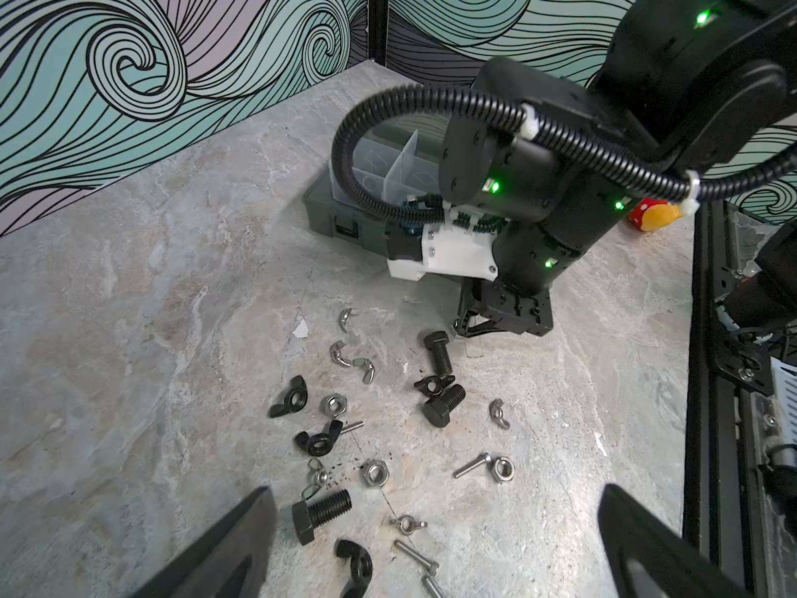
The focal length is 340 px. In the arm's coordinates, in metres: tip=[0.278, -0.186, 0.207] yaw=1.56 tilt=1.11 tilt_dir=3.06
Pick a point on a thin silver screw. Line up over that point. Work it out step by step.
Thin silver screw: pixel (482, 459)
Going straight down, the gripper lands at: (404, 541)
Gap right in the image ≈ 0.067 m
Gap up in the image ≈ 0.058 m
Image right, in the arm's axes = (cos(yaw), sin(yaw)) = (cos(1.56), sin(1.56)) = (0.011, 1.000)
Image up, in the arm's axes = (-sin(yaw), cos(yaw)) = (-1.000, 0.011)
Move = gap right × image right + gap up × image up = 0.067 × (0.011, 1.000) + 0.058 × (-1.000, 0.011) = (-0.057, 0.068) m
Goal = tip + move = (0.278, -0.186) + (-0.057, 0.068) = (0.221, -0.118) m
Length of the move = √((-0.057)² + 0.068²) = 0.089 m
Lined up to begin with (within 0.02 m)? 0.089 ≥ 0.02, so no
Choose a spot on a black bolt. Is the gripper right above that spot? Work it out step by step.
Black bolt: pixel (310, 516)
Going straight down, the gripper lands at: (404, 541)
Gap right in the image ≈ -0.070 m
Gap up in the image ≈ 0.014 m
Image right, in the arm's axes = (cos(yaw), sin(yaw)) = (cos(1.56), sin(1.56)) = (0.011, 1.000)
Image up, in the arm's axes = (-sin(yaw), cos(yaw)) = (-1.000, 0.011)
Move = gap right × image right + gap up × image up = -0.070 × (0.011, 1.000) + 0.014 × (-1.000, 0.011) = (-0.015, -0.070) m
Goal = tip + move = (0.278, -0.186) + (-0.015, -0.070) = (0.263, -0.256) m
Length of the move = √((-0.015)² + (-0.070)²) = 0.072 m
Lined up (within 0.02 m)? 0.072 ≥ 0.02, so no
